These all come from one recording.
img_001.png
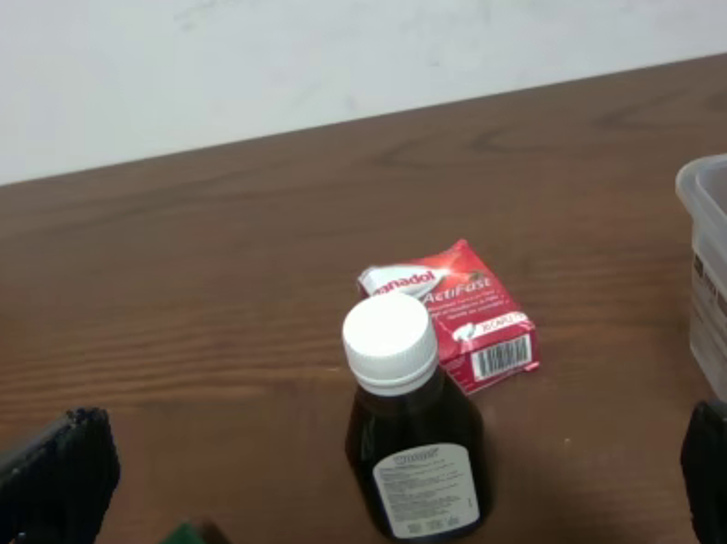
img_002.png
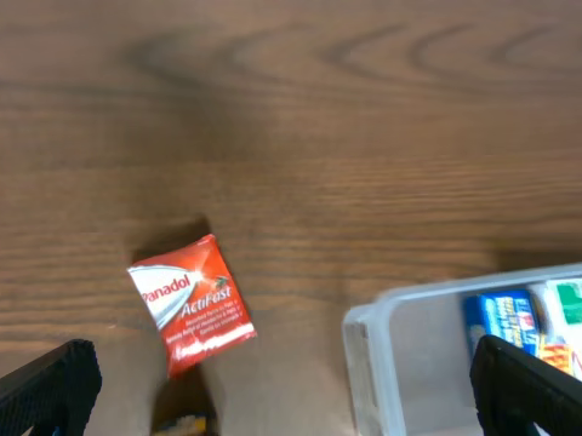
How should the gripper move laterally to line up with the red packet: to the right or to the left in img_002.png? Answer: left
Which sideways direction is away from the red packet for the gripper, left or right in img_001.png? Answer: left
